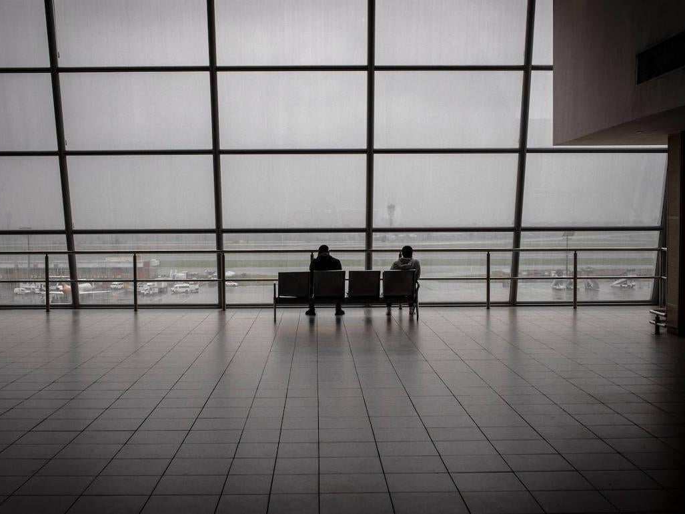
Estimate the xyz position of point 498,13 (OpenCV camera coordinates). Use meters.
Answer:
(2.39, -3.73, 9.12)

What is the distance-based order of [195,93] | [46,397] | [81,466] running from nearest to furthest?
1. [81,466]
2. [46,397]
3. [195,93]

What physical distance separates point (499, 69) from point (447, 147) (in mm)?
1421

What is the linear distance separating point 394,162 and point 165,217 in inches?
147

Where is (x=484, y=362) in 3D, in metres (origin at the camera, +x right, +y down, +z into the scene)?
(1.40, 1.04, 5.85)

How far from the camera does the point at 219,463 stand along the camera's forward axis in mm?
3401

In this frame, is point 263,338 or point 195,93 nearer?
point 263,338

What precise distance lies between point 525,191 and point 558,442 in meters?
6.39

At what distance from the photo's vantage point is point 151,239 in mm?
9390

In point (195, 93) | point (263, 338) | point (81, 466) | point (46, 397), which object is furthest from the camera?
point (195, 93)

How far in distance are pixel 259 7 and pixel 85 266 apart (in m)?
4.93

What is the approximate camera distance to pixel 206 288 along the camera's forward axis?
31.5ft

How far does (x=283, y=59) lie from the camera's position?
9164 millimetres

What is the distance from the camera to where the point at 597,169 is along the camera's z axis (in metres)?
9.57

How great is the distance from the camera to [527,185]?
31.2 ft

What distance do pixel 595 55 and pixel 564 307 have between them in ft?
14.4

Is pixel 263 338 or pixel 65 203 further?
pixel 65 203

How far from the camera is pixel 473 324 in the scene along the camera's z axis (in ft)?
26.2

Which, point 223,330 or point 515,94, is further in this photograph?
point 515,94

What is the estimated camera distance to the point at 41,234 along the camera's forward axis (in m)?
9.36

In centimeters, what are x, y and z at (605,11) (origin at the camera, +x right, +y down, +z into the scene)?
(271, -253, 612)

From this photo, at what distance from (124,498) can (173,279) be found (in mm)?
6827

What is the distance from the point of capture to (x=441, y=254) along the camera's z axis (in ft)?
31.1
